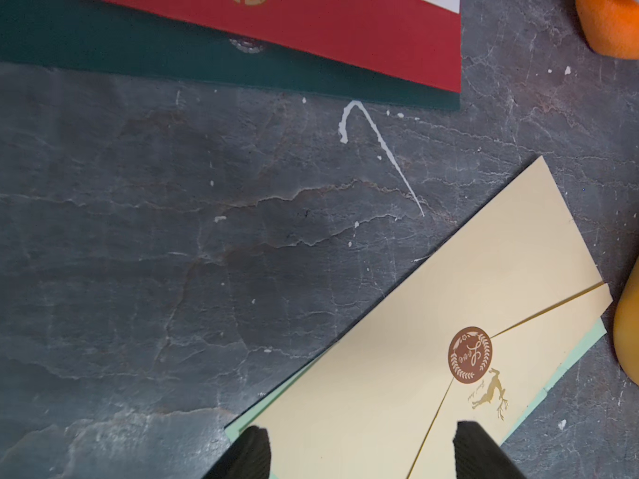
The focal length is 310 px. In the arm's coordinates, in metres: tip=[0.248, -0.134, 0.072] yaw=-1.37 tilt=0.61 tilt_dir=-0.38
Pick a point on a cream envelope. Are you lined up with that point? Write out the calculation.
Cream envelope: pixel (423, 350)
Where the gripper would land if lowered vertically: (317, 383)
Gap right in the picture ≈ 0.058 m
Gap up in the picture ≈ 0.011 m
Picture right, in the arm's axes = (cos(yaw), sin(yaw)) = (cos(-1.37), sin(-1.37)) = (0.199, -0.980)
Picture up, in the arm's axes = (-sin(yaw), cos(yaw)) = (0.980, 0.199)
Move = gap right × picture right + gap up × picture up = 0.058 × (0.199, -0.980) + 0.011 × (0.980, 0.199) = (0.022, -0.055) m
New position = tip + move = (0.248, -0.134) + (0.022, -0.055) = (0.270, -0.189) m
Distance to move = √(0.022² + (-0.055)²) = 0.059 m
Lined up (within 0.02 m)? 0.059 ≥ 0.02, so no
